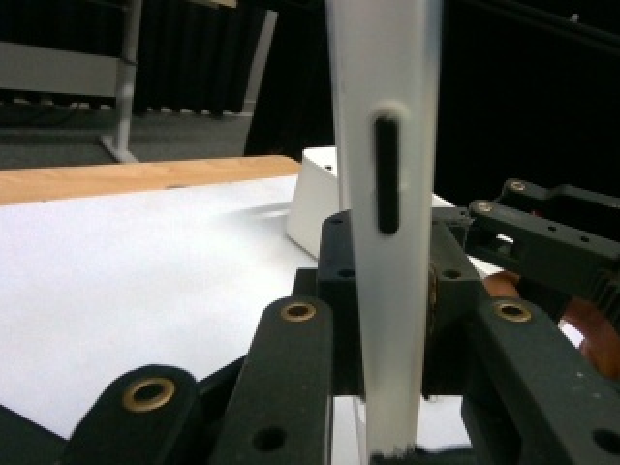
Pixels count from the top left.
Prompt: i need the depth for the case near 386,95
Measure in cm. Leave out the unit.
Response: 5.0

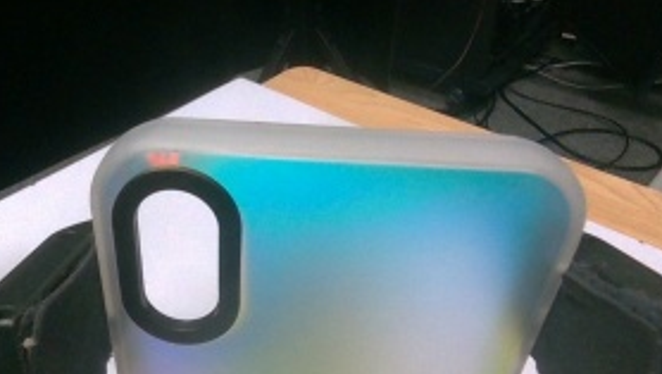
Prompt: i need the depth for pixel 522,213
Measure in cm. Leave out the unit.
Response: 7.3

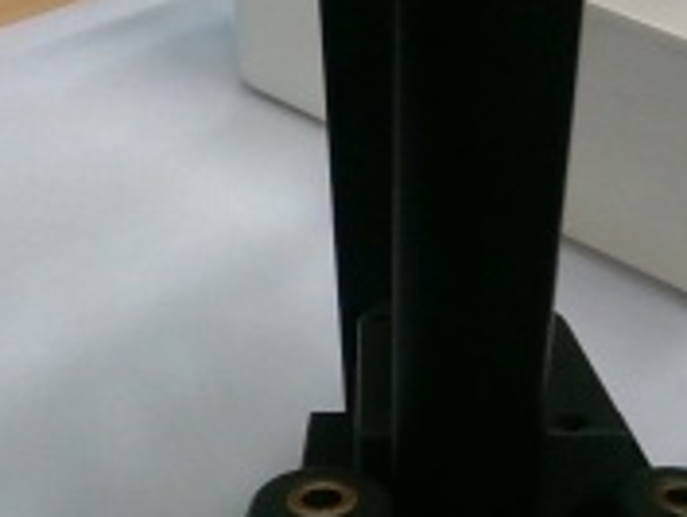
Prompt: i need the depth for the dark upright slab near 452,200
Measure in cm. Leave out the unit.
Response: 6.2

